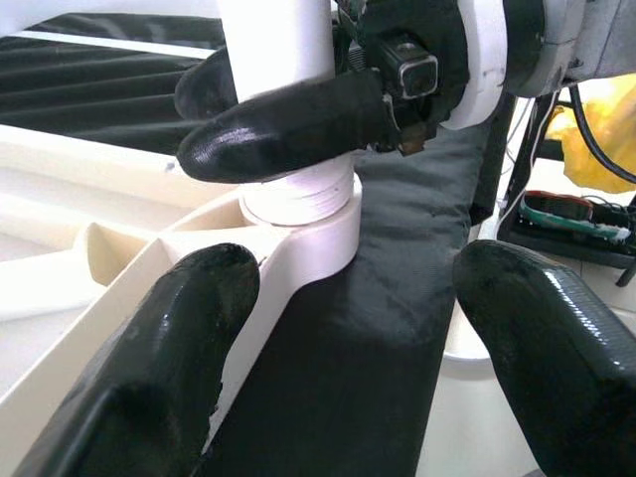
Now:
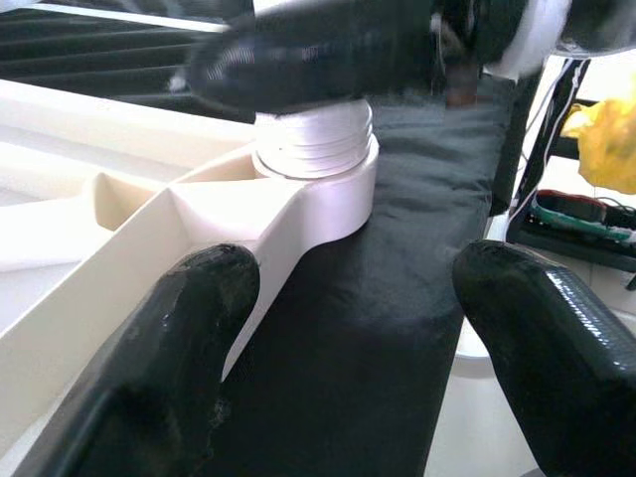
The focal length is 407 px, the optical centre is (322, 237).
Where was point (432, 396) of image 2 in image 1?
[416, 425]
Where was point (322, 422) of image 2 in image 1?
[313, 456]
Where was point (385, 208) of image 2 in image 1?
[368, 238]
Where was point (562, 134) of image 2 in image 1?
[547, 137]
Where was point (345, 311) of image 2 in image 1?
[332, 344]
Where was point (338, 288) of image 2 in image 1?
[325, 321]
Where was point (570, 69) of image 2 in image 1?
hidden
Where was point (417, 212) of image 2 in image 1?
[400, 240]
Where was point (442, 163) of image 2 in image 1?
[423, 189]
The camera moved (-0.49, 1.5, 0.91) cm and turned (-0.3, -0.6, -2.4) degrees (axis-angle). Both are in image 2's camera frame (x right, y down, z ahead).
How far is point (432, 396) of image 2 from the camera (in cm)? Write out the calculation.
Same point in image 1: (416, 425)
Lens distortion: small
Corrected for the turn = (416, 425) rotated by (0.3, 0.6, 2.4) degrees = (412, 427)
Parallax in y = 427 - 396 = 31 px
Pixels from centre = 427 - 237 = 190 px
Depth = (focal length * move down - pixels from centre * move ahead) / parallax = (407 * 1.5 - 190 * 0.91) / 31 = (610.5 - 172.9) / 31 = 437.6 / 31 = 14.1 cm
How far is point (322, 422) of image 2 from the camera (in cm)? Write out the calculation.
Same point in image 1: (313, 456)
Lens distortion: small
Corrected for the turn = (313, 456) rotated by (0.3, 0.6, 2.4) degrees = (308, 453)
Parallax in y = 453 - 422 = 31 px
Pixels from centre = 453 - 237 = 216 px
Depth = (focal length * move down - pixels from centre * move ahead) / parallax = (407 * 1.5 - 216 * 0.91) / 31 = (610.5 - 196.56) / 31 = 413.94 / 31 = 13.4 cm
